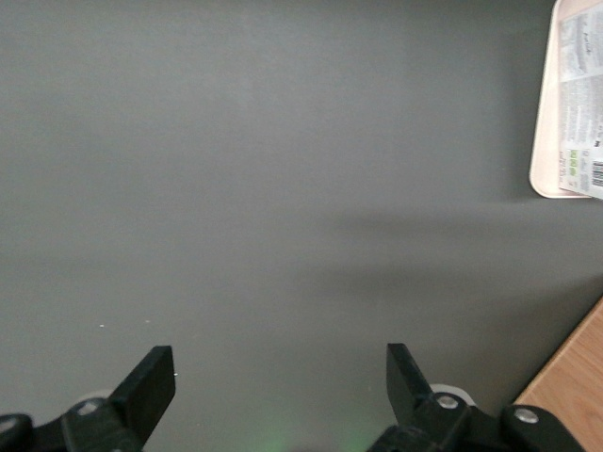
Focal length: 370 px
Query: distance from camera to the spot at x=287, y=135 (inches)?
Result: ~20.3 in
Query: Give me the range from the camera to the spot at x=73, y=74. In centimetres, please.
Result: ~51.2 cm
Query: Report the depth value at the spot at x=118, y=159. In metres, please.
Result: ~0.541 m
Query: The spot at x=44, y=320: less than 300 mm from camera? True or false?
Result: false
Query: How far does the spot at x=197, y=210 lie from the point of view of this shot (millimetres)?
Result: ~554 mm
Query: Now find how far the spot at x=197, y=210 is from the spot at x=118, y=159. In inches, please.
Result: ~5.4 in
